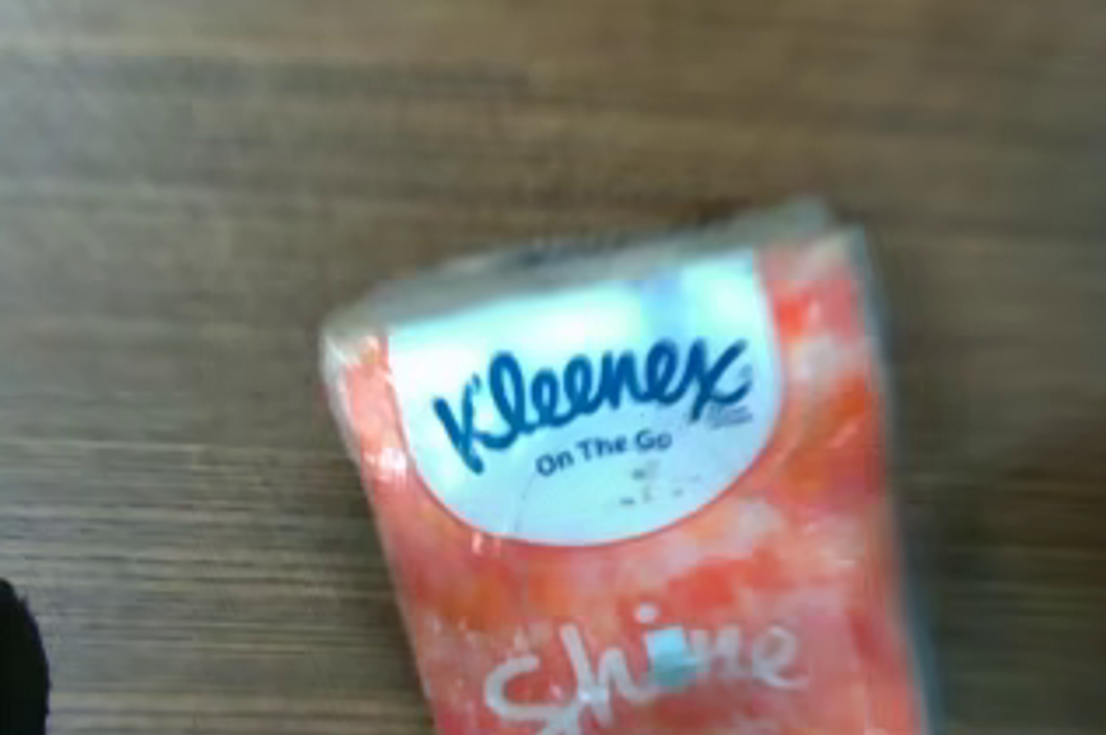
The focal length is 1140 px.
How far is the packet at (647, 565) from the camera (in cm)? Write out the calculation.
Actual size ≈ 5.2 cm
Opposite edges: (402, 602), (893, 529)
Apparent size = sqrt((893 - 402)^2 + (602 - 529)^2) = 496 px
Distance from the camera = focal length * actual size / apparent size = 1140 * 5.2 / 496 = 12.0 cm
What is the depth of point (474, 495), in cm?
11.2
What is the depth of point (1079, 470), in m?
0.147
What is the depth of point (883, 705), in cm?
12.5
